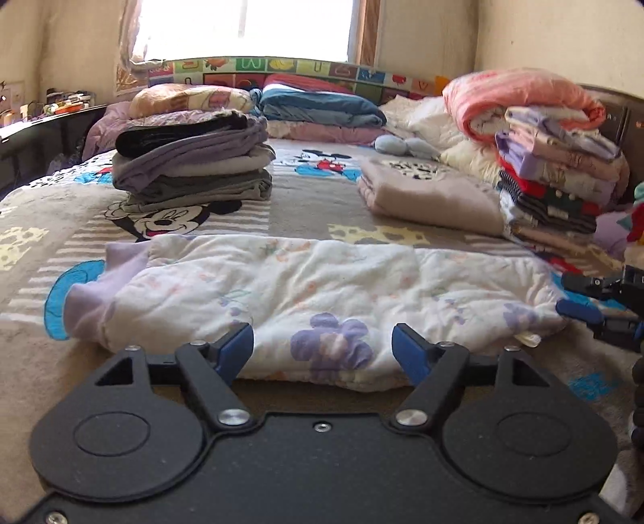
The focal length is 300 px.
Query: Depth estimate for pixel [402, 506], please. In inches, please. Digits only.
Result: 1.4
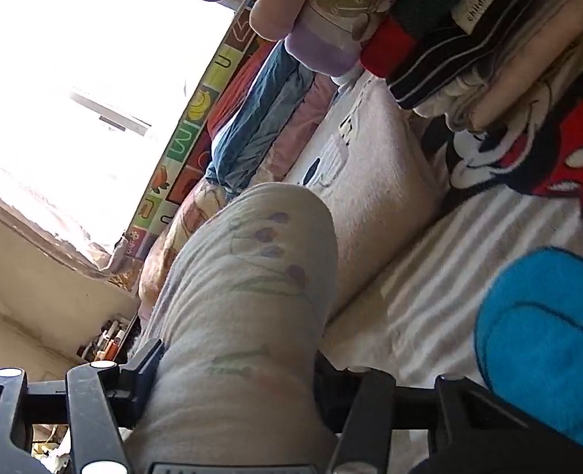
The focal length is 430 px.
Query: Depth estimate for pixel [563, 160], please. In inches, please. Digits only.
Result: 7.4
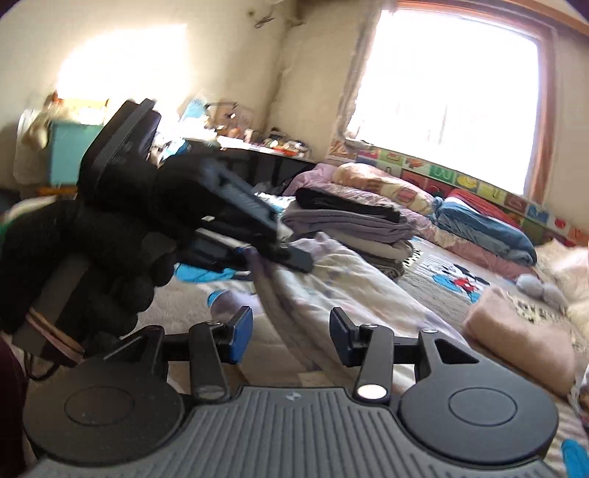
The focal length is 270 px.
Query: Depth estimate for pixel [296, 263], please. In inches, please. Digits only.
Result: 7.9
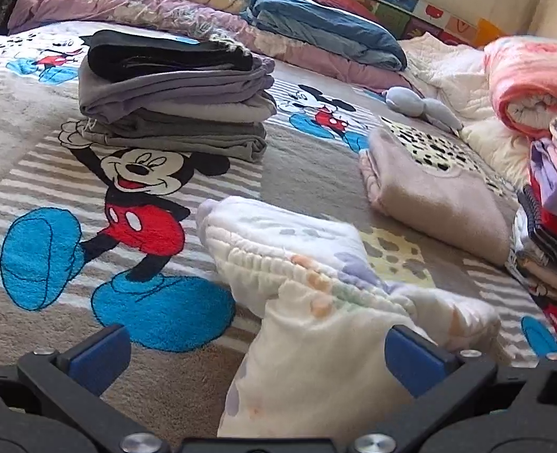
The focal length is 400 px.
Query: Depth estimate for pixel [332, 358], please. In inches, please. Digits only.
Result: 6.8
